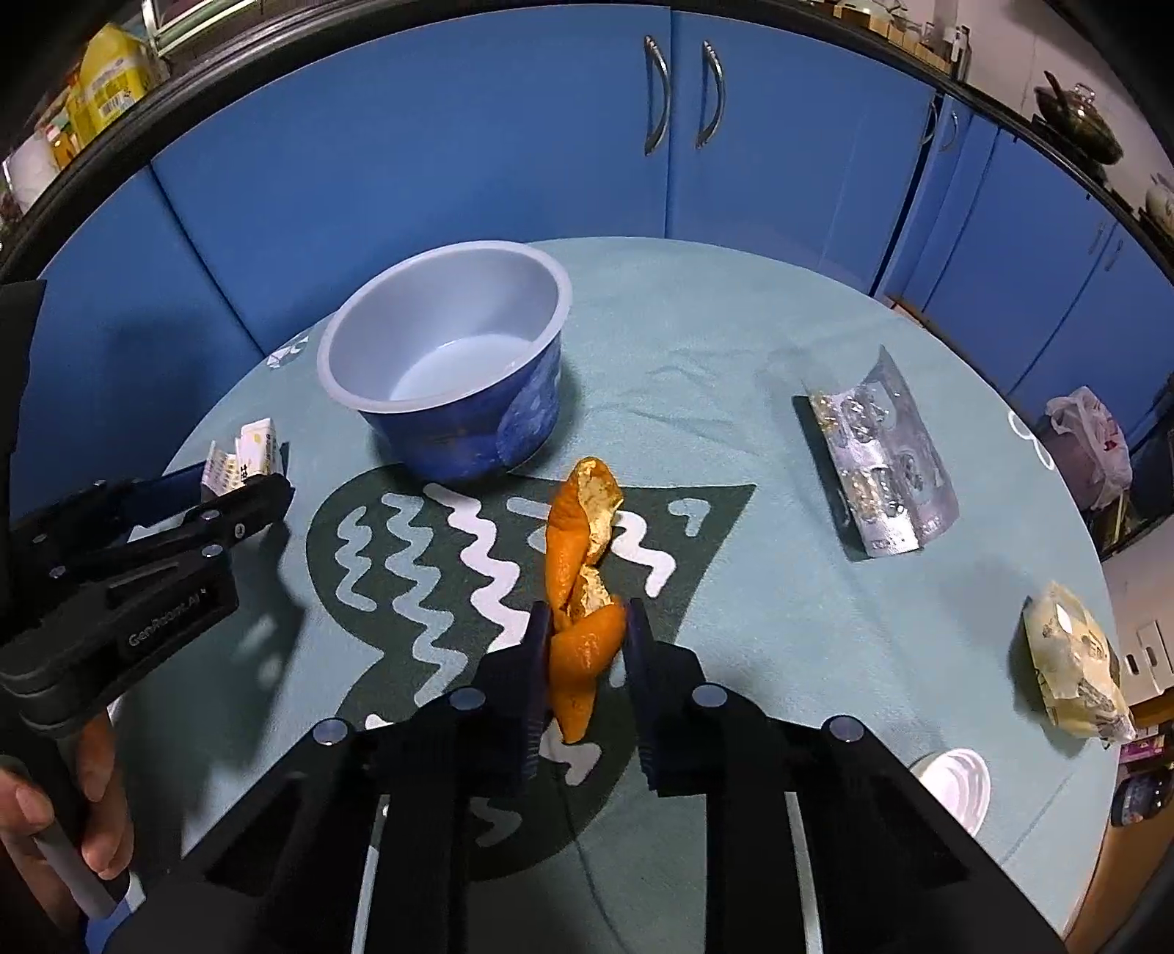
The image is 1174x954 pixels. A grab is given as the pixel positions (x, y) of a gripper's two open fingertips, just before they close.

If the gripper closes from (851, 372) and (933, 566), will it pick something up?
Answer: Yes

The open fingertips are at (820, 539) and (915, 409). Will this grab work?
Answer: Yes

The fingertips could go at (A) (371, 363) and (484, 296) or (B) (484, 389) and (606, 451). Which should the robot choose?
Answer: B

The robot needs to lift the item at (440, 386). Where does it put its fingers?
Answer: [[340, 430], [586, 412]]

